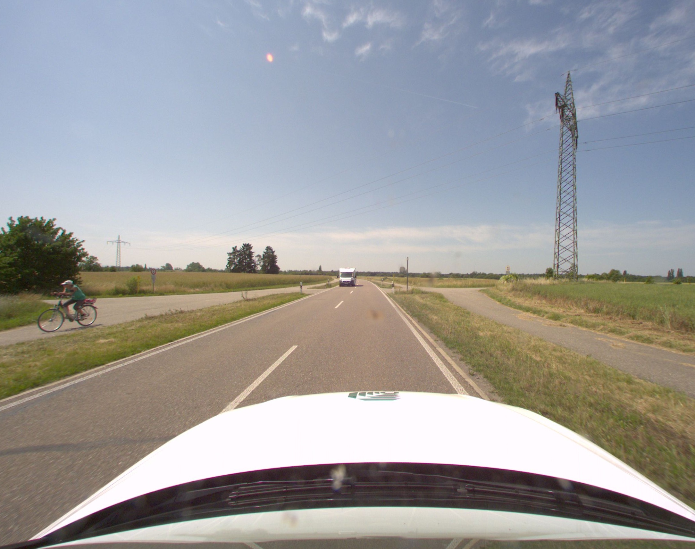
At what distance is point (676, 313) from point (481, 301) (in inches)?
393

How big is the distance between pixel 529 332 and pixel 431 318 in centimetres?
310

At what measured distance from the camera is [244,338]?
7.91 m

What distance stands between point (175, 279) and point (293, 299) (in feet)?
108

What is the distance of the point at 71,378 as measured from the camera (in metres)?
5.17

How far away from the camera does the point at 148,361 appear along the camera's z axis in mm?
6034

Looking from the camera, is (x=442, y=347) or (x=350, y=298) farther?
(x=350, y=298)

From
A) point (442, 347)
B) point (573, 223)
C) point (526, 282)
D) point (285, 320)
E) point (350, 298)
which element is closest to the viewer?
point (442, 347)

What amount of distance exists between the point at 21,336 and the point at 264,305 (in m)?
8.13

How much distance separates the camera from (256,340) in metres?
7.64

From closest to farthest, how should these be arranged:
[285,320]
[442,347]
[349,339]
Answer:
[442,347], [349,339], [285,320]

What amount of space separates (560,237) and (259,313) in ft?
139

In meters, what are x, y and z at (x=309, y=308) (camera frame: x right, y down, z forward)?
(-1.73, 1.59, 14.79)

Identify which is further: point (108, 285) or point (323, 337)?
point (108, 285)

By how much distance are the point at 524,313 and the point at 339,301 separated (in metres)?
9.59

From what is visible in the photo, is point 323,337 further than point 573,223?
No

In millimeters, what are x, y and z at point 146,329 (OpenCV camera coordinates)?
(-5800, 1596, 9537)

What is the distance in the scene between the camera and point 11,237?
27.5 meters

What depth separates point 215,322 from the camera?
10487 mm

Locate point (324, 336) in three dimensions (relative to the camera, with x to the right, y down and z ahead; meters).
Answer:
(-0.55, 1.54, 7.91)

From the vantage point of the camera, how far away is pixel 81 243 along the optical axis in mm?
30332

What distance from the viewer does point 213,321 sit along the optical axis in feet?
35.4

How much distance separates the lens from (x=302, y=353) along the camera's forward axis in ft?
20.4
